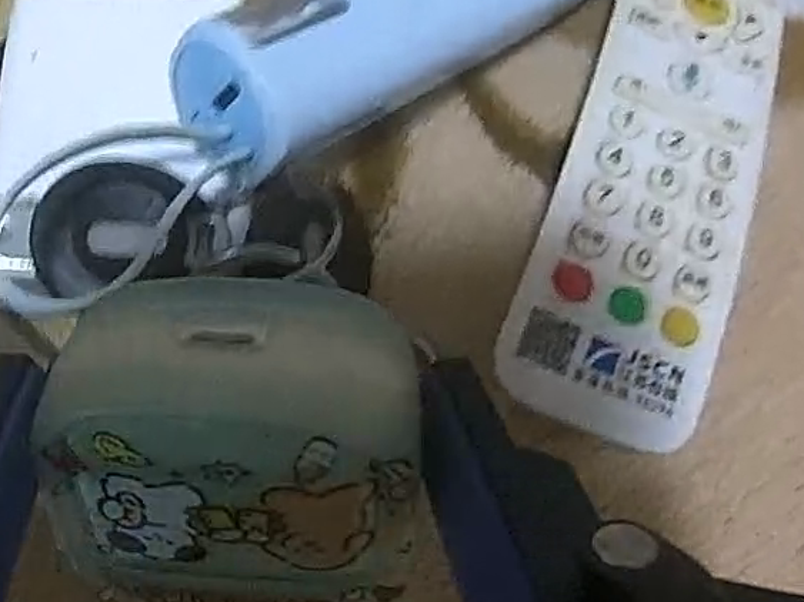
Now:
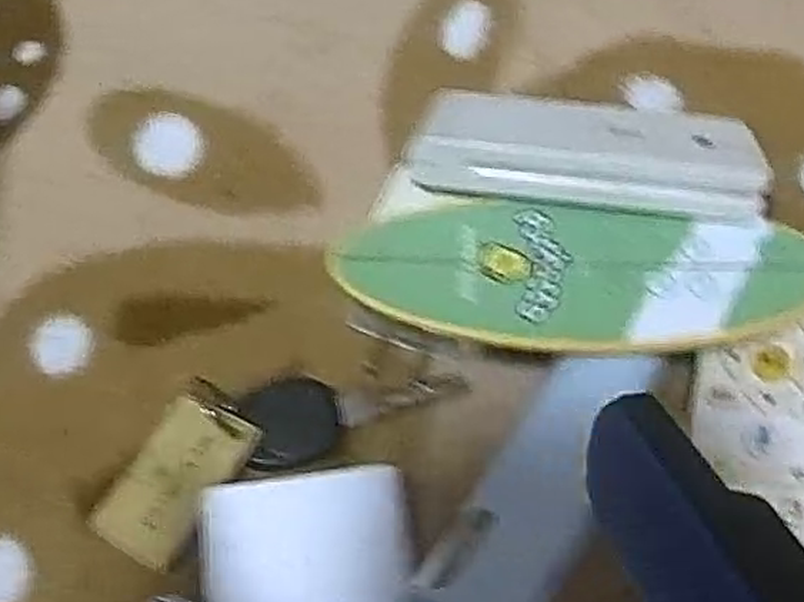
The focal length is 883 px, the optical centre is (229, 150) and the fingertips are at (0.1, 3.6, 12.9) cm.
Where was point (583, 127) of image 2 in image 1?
out of view
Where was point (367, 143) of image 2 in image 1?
out of view
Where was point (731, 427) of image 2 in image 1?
[655, 54]
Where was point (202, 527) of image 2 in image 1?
[7, 40]
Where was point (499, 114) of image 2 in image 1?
out of view
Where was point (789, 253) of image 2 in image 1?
out of view
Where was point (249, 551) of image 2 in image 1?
[51, 62]
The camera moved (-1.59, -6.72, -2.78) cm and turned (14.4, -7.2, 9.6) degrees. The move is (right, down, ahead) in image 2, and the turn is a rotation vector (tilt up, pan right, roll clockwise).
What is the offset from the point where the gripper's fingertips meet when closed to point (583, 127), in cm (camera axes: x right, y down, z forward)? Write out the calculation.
In image 1: out of view, so can't triangulate
Depth ≈ 25.4 cm
Right of the camera ≈ 10.8 cm
Down from the camera ≈ -0.7 cm
From the fingertips = (right, down, depth) - fingertips = (10.8, -0.7, 25.4) - (0.1, 3.6, 12.9) = (10.7, -4.3, 12.5) cm
Is that point where the fingertips would close? no
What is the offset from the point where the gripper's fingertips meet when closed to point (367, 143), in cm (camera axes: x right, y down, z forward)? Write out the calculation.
In image 1: out of view, so can't triangulate
Depth ≈ 30.2 cm
Right of the camera = (x - centre x) * depth / focal length = (367 - 229) * 30.2 / 883 = 4.7 cm
Down from the camera = (y - centre y) * depth / focal length = (143 - 150) * 30.2 / 883 = -0.2 cm
From the fingertips = (right, down, depth) - fingertips = (4.7, -0.2, 30.2) - (0.1, 3.6, 12.9) = (4.6, -3.8, 17.3) cm
Is that point where the fingertips would close? no
